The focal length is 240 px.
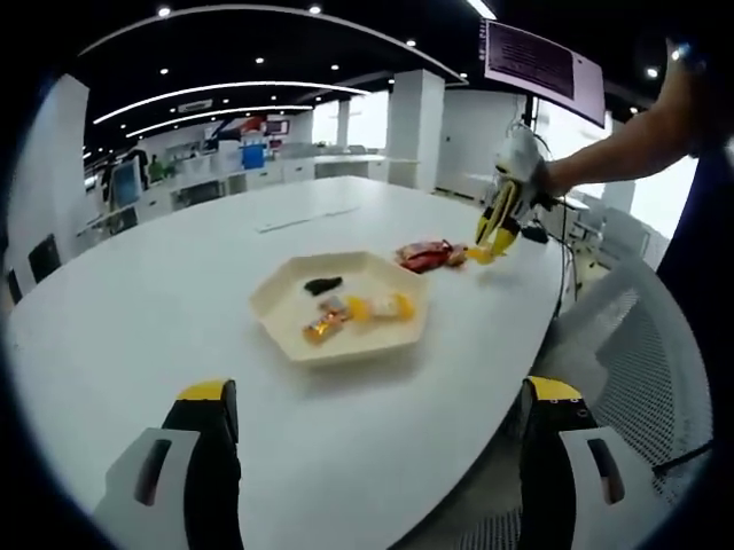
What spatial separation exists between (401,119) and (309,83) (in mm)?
2482

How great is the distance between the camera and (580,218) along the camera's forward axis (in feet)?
8.895

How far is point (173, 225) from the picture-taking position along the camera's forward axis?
1.945 ft

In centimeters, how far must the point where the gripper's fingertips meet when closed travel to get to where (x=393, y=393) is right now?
9.4

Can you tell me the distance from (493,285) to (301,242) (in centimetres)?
37.5

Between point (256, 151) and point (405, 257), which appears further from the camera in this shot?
point (256, 151)

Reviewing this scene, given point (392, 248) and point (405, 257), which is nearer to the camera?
point (405, 257)

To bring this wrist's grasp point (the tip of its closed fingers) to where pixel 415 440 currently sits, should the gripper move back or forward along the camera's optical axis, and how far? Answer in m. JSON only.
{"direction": "forward", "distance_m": 0.035}

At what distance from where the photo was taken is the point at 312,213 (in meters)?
0.646

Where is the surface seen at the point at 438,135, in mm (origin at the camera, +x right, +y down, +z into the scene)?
(1200, -2764, 3986)

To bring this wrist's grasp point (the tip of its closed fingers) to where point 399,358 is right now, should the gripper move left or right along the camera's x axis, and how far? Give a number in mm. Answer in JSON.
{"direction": "right", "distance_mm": 26}

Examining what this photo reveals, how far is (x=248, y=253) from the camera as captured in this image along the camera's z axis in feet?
1.386

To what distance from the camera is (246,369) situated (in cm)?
20.5

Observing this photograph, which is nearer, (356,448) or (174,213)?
(356,448)

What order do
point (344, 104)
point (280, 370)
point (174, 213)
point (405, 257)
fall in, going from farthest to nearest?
point (344, 104) → point (174, 213) → point (405, 257) → point (280, 370)

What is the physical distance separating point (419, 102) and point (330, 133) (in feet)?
9.052

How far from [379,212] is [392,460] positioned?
633 mm

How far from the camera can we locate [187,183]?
162.6 centimetres

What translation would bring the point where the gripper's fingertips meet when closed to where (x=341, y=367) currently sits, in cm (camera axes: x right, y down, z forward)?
(-3.2, 3.5, 9.9)

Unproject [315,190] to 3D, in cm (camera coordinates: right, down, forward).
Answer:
(-24.8, -36.3, 92.9)

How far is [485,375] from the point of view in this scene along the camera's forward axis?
217 millimetres

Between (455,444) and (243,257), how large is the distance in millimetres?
439

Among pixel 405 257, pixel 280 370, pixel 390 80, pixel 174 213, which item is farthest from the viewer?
pixel 390 80

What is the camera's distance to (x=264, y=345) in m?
0.236

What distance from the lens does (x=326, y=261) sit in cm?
35.7

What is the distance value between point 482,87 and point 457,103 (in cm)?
70.5

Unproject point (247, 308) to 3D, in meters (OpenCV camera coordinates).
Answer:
(-0.169, 0.039, 0.285)
